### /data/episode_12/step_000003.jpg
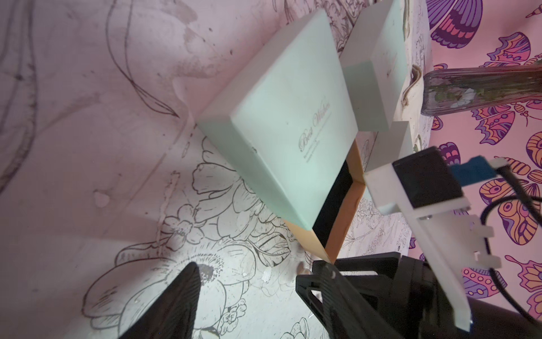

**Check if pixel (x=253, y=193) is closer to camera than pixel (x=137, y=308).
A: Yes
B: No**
B

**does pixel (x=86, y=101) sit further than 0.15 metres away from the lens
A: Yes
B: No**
B

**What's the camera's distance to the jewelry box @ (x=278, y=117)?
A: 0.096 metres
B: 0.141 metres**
A

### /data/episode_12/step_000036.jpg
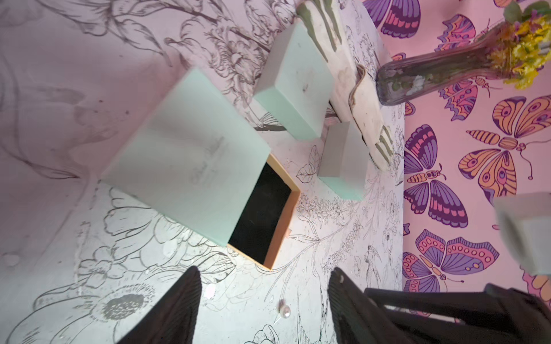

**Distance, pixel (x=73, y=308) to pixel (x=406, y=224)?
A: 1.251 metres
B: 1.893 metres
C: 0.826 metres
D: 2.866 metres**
C

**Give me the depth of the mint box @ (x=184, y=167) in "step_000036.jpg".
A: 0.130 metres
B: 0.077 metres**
A

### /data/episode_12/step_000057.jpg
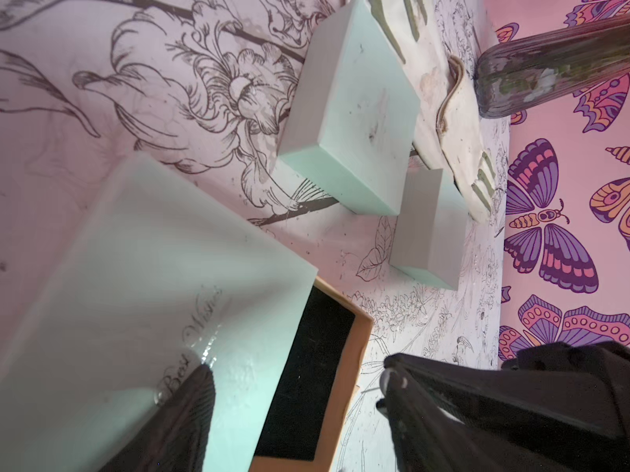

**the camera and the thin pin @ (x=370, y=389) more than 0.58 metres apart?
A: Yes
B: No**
B

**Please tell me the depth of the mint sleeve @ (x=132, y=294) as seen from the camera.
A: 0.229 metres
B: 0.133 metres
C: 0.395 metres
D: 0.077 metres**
D

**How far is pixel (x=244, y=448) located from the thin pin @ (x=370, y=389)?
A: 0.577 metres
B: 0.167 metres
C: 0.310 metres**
B

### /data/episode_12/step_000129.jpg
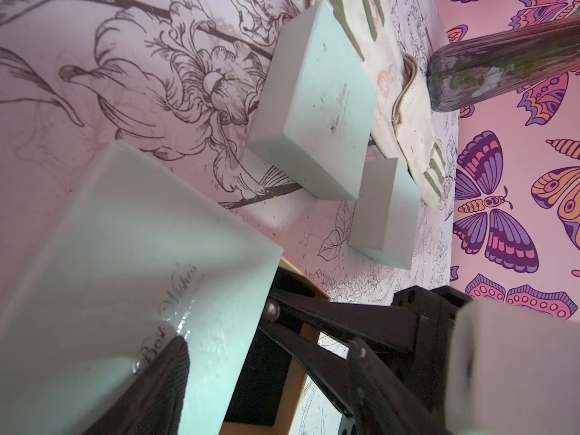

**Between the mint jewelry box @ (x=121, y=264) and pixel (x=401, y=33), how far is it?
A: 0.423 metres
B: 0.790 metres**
A

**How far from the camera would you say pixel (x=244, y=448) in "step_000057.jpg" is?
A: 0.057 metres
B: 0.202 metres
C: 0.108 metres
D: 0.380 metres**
C

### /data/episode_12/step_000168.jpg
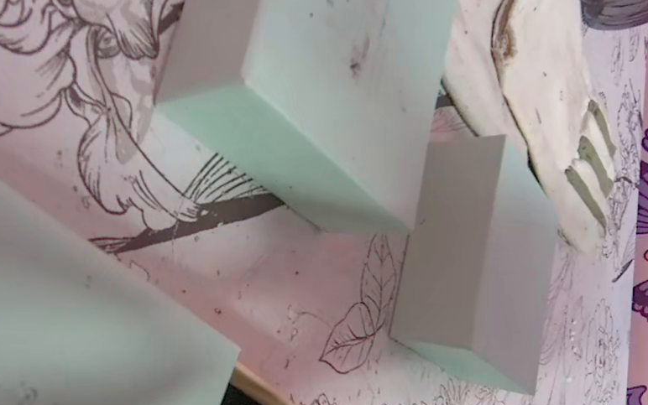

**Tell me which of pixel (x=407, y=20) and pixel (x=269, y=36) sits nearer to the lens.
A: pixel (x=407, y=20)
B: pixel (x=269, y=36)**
B

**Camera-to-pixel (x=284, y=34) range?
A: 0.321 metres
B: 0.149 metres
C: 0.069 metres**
B

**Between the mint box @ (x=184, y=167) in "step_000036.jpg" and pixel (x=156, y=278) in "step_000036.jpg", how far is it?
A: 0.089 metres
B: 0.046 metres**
A

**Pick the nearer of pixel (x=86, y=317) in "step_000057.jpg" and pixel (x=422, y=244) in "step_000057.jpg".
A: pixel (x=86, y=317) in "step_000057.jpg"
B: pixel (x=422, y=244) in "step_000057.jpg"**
A

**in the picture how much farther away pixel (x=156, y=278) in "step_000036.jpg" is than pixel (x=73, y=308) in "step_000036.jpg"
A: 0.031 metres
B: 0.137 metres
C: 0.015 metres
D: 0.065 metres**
A

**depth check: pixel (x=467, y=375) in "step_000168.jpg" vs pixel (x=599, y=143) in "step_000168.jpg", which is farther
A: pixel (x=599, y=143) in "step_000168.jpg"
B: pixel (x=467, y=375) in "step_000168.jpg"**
A

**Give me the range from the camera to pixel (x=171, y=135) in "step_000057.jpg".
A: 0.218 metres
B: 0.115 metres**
B

